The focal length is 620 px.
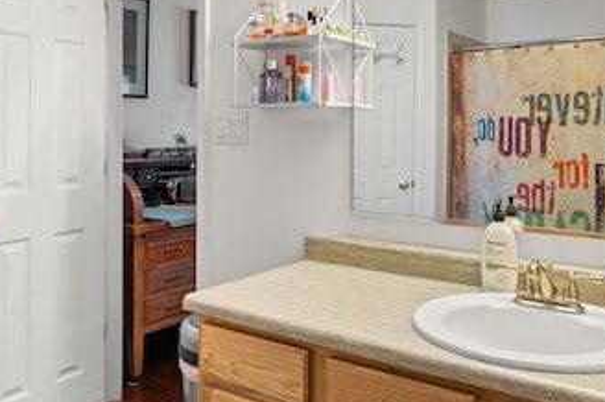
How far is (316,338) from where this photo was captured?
139cm

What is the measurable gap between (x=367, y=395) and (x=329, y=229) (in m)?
0.80

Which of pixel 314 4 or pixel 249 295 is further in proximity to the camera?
pixel 314 4

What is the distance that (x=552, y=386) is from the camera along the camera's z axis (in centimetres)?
109

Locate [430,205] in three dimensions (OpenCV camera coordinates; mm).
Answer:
(383, 10, 1850)

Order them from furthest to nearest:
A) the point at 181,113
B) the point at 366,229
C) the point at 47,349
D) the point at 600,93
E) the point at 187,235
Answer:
the point at 181,113
the point at 187,235
the point at 47,349
the point at 366,229
the point at 600,93

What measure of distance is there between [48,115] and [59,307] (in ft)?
2.63

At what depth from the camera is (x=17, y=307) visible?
249 cm

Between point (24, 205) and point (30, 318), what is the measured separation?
1.49 feet

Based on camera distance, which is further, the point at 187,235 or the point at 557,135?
the point at 187,235

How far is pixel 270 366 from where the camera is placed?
150 cm

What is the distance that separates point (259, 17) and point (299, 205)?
0.66 meters

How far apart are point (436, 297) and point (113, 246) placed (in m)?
1.80

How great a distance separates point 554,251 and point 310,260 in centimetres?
76

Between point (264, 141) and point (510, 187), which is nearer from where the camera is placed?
point (510, 187)

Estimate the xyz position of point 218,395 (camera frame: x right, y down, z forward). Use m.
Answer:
(-0.21, 0.48, 1.62)

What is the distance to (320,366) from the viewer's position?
1.43 metres

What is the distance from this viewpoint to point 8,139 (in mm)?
2372

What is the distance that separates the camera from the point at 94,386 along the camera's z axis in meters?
2.84

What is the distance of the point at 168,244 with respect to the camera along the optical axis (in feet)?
11.0

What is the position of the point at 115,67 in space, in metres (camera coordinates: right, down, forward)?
(-0.88, -0.63, 2.85)

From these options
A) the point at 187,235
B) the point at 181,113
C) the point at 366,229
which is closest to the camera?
the point at 366,229

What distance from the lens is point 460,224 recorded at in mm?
1804
